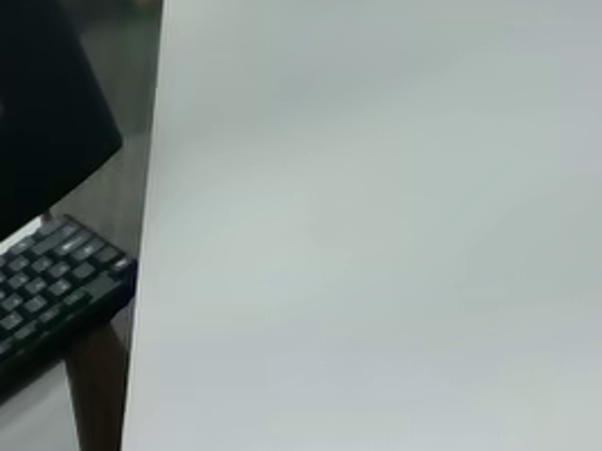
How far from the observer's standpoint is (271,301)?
49.4 cm

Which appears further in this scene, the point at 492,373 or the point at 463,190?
the point at 463,190

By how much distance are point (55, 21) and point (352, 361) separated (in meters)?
0.386

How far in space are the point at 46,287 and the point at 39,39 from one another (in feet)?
0.630

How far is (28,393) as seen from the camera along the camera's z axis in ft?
2.777

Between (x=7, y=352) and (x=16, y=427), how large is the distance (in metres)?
0.050

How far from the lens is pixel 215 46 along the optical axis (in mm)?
662

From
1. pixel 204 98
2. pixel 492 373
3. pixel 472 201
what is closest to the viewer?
pixel 492 373

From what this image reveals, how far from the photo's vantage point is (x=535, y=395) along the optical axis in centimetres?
41.1

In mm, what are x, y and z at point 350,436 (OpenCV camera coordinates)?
(16, 66, 427)

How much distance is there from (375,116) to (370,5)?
91mm

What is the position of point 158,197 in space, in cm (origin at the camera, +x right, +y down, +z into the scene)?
(-6.0, -1.2, 57.6)

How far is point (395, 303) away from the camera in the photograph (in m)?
0.468

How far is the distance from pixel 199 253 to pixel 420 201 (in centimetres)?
9.0

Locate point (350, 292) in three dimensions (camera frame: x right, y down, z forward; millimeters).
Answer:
(18, 24, 481)

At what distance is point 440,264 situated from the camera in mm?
475

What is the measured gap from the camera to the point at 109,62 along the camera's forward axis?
2484mm

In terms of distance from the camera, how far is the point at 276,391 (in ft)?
1.494

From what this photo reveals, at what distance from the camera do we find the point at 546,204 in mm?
479

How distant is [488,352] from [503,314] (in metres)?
0.017

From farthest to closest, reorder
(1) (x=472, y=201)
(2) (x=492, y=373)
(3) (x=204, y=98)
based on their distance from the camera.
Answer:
1. (3) (x=204, y=98)
2. (1) (x=472, y=201)
3. (2) (x=492, y=373)

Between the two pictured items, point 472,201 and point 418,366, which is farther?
point 472,201

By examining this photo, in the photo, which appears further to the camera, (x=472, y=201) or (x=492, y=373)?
(x=472, y=201)
